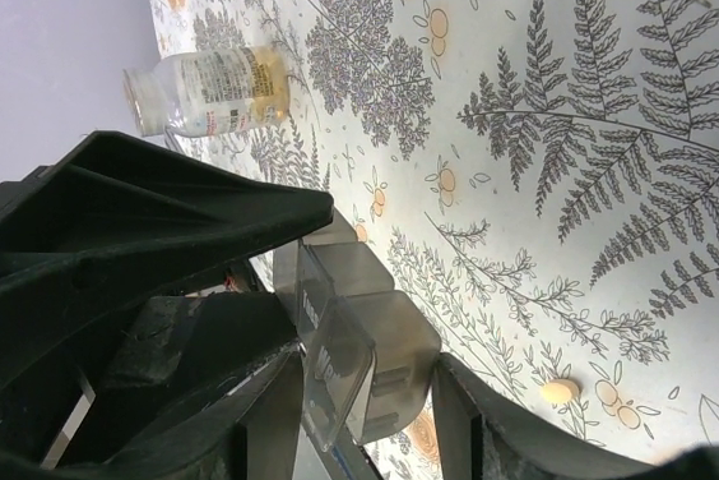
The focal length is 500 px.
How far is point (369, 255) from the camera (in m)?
0.161
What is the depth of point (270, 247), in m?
0.155
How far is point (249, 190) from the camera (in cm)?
16.8
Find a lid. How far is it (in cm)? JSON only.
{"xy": [142, 90], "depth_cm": 29.0}
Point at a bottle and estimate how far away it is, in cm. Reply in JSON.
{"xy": [232, 90], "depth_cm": 31.0}
